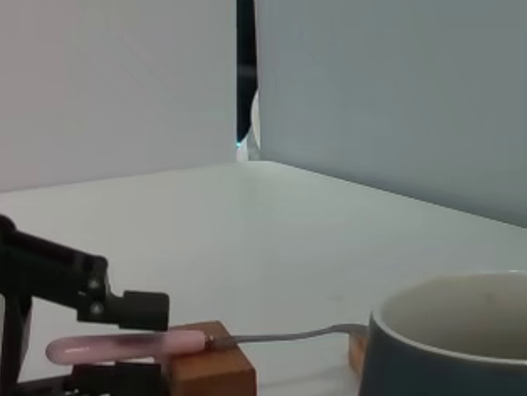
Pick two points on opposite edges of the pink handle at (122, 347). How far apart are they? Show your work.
Physical span ≈ 6.2 cm
Endpoints: (46, 353), (205, 341)
Span in pixels = √((205 − 46)² + (353 − 341)²) = 159 px
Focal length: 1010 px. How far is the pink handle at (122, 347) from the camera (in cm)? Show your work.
Distance from the camera = focal length × physical span ÷ span in pixels = 1010 × 6.2 ÷ 159 = 39.4 cm
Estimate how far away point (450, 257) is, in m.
0.675
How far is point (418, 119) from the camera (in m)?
0.840
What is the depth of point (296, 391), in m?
0.453
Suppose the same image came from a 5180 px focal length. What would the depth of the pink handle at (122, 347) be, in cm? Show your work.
Distance from the camera = focal length × physical span ÷ span in pixels = 5180 × 6.2 ÷ 159 = 202.0 cm
